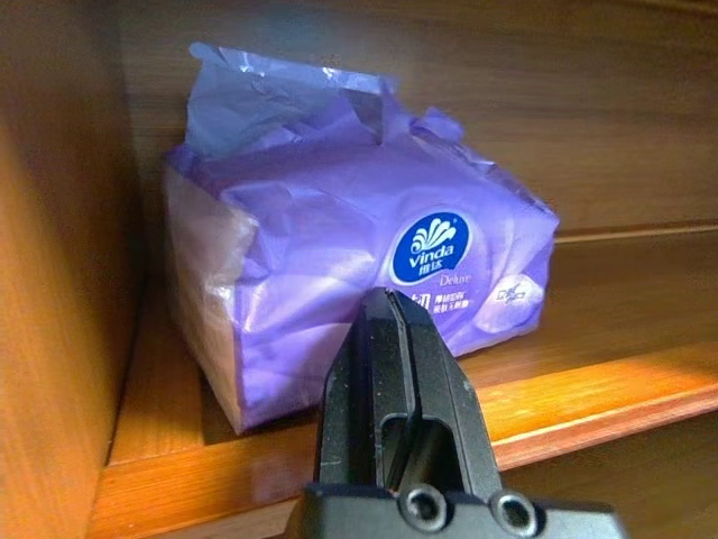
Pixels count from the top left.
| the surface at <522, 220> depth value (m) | 0.149 |
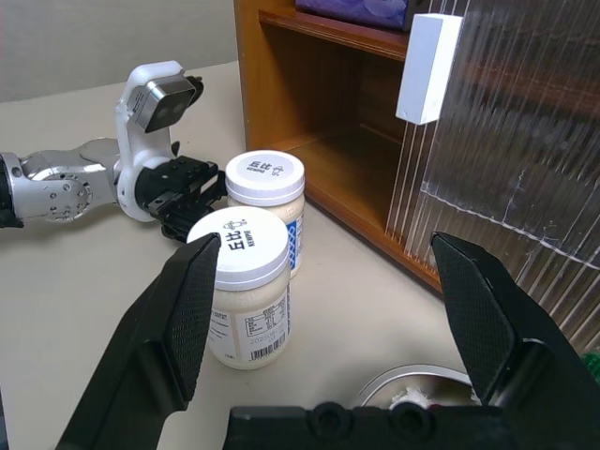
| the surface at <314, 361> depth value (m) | 0.248 |
